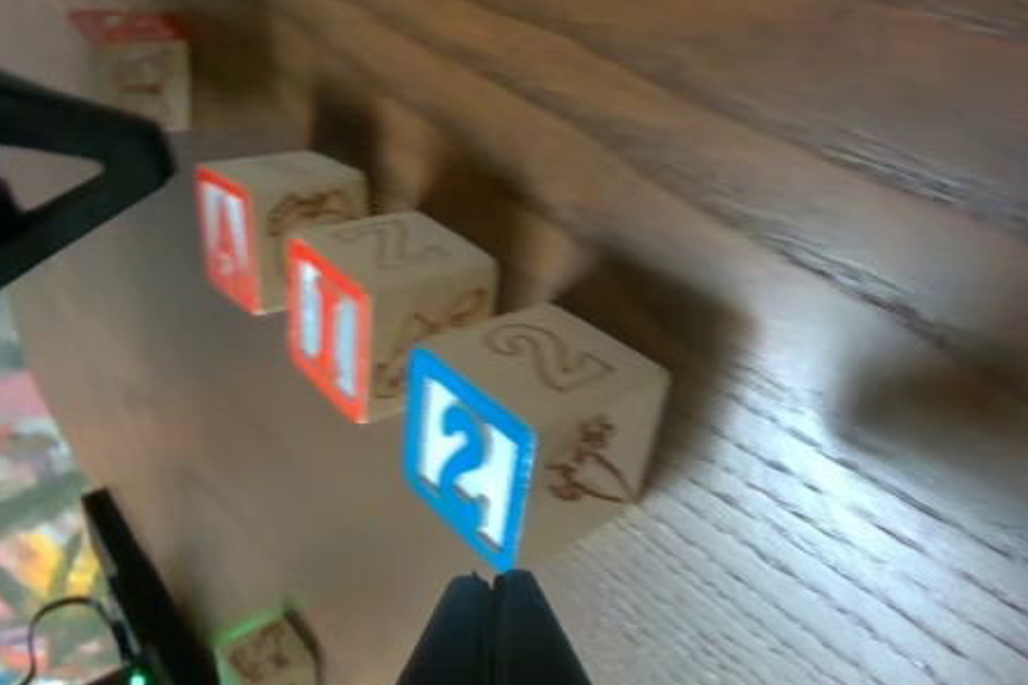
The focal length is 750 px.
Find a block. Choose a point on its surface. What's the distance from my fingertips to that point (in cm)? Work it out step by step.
Where the fingertips would meet: pixel (480, 631), depth ≈ 9.5 cm
Block: pixel (392, 281), depth ≈ 13.2 cm
Forward = object depth − fingertip depth = 13.2 − 9.5 = 3.7 cm
Right of the fingertips ≈ -1.5 cm
Down from the fingertips ≈ -4.8 cm
Total distance = √(forward² + right² + down²) = √(3.7² + (-1.5)² + (-4.8)²) = 6.2 cm
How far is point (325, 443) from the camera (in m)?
0.23
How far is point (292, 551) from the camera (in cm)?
28.7
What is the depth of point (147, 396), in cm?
41.2
